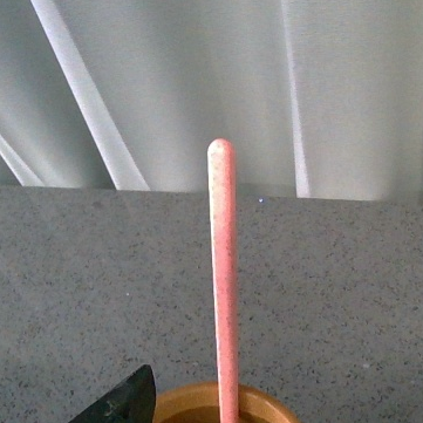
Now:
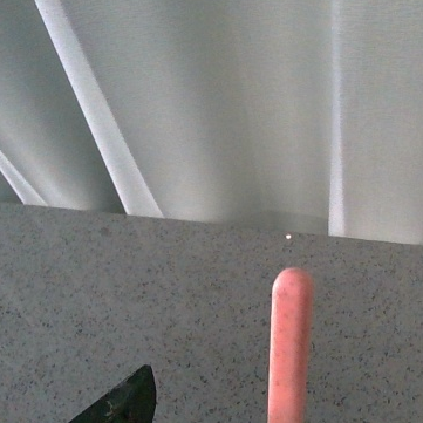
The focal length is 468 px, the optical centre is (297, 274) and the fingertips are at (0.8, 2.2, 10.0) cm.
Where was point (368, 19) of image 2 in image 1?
[311, 1]
